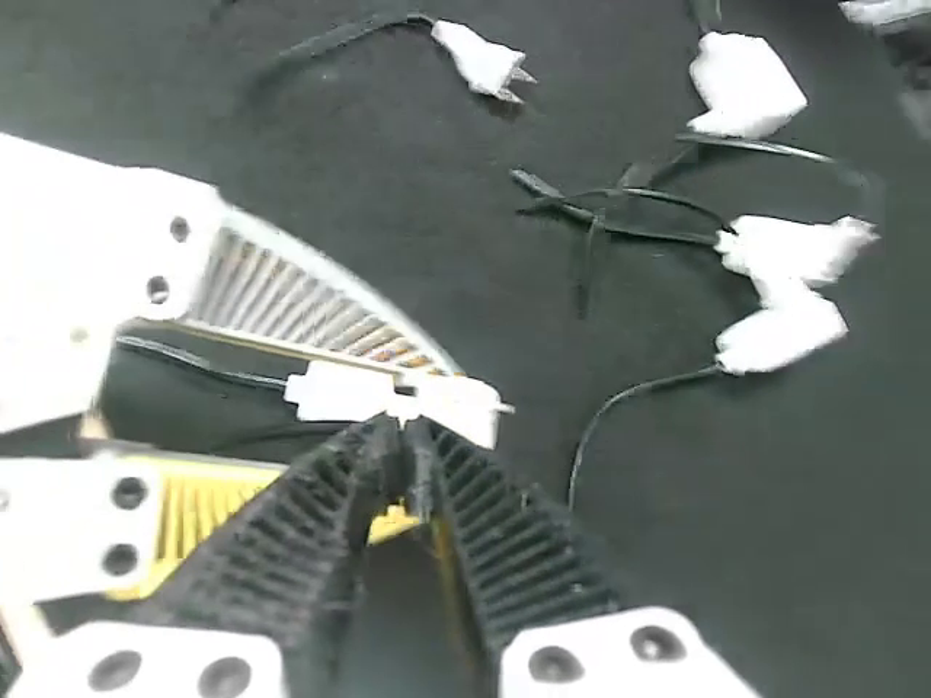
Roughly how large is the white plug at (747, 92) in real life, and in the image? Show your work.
Actual size ≈ 6.1 cm
Edge pixels: (745, 137), (751, 37)
Size in the image = √((751 - 745)² + (137 - 37)²) = 100 px
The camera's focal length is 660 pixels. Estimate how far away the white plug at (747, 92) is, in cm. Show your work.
Distance from the camera = focal length × actual size / size in the image = 660 × 6.1 / 100 = 40.3 cm
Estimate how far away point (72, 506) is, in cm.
11.3
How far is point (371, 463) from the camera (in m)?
0.111
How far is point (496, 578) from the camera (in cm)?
9.0
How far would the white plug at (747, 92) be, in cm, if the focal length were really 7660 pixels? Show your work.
Distance from the camera = focal length × actual size / size in the image = 7660 × 6.1 / 100 = 467.3 cm
